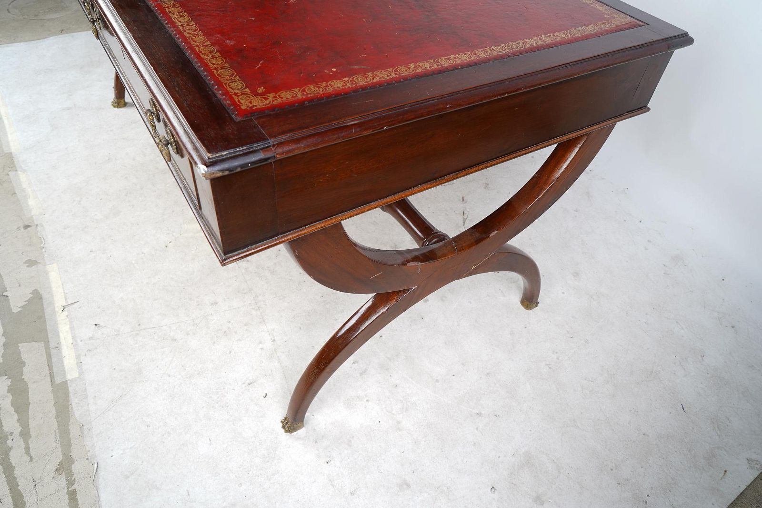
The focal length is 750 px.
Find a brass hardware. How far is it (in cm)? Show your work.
Pixel: (158, 137)
Endpoints: (148, 101), (171, 157)
Size in the image = √((171 - 148)² + (157 - 101)²) = 61 px
Real size ≈ 6.8 cm
Distance from the camera = focal length · real size / size in the image = 750 · 6.8 / 61 = 83.6 cm
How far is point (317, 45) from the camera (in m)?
0.876
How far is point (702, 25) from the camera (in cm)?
146.9
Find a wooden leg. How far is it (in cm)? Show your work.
Pixel: (426, 262)
Endpoints: (283, 420), (612, 129)
Size in the image = √((612 - 283)² + (420 - 129)²) = 439 px
Real size ≈ 63.9 cm
Distance from the camera = focal length · real size / size in the image = 750 · 63.9 / 439 = 109.2 cm
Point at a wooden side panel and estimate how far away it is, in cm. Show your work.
Pixel: (452, 143)
Endpoints: (278, 198), (662, 67)
Size in the image = √((662 - 278)² + (198 - 67)²) = 406 px
Real size ≈ 46.7 cm
Distance from the camera = focal length · real size / size in the image = 750 · 46.7 / 406 = 86.3 cm
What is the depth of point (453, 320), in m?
1.339
